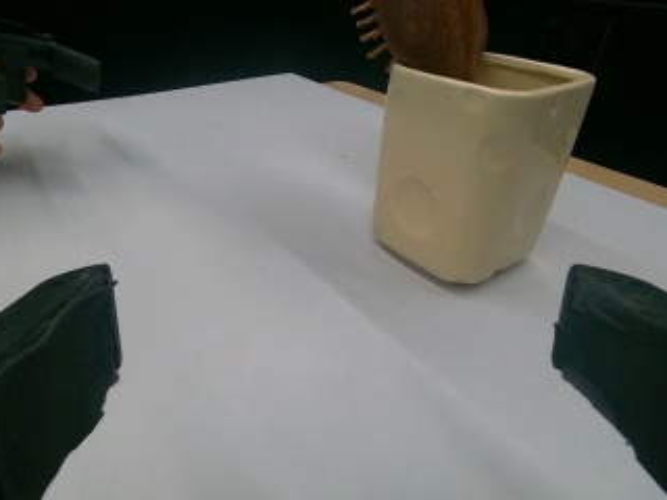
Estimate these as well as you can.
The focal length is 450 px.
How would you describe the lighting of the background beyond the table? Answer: Very dark.
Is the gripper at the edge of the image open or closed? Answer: The gripper is open.
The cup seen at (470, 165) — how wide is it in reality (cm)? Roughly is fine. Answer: Approximately 10cm.
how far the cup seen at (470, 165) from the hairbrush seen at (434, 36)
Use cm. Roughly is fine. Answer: Approximately 7cm.
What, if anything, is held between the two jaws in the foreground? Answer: Nothing is held between the jaws.
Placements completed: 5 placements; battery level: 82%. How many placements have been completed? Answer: 5 placements
